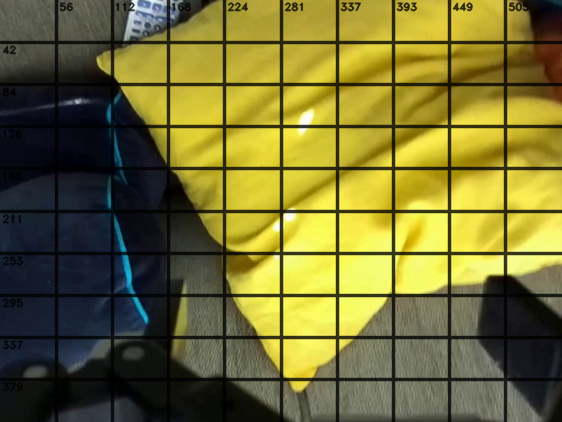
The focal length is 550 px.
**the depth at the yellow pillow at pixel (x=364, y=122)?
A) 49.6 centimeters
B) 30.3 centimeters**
A

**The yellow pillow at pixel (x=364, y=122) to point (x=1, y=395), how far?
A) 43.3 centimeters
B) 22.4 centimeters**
A

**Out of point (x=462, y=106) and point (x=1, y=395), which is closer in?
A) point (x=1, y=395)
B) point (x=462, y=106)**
A

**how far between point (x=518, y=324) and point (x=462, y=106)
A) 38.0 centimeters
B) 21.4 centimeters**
A

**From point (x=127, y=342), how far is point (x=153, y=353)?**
0.6 centimeters

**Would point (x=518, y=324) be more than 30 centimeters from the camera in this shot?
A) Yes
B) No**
B

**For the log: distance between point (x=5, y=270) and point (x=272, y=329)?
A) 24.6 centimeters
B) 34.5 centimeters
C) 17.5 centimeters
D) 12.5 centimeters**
A

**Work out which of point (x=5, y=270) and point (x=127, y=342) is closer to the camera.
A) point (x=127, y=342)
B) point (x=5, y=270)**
A

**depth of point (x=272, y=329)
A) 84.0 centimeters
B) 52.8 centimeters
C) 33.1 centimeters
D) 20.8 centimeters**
B

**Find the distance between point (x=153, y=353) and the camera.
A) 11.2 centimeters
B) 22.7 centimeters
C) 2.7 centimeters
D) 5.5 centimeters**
A

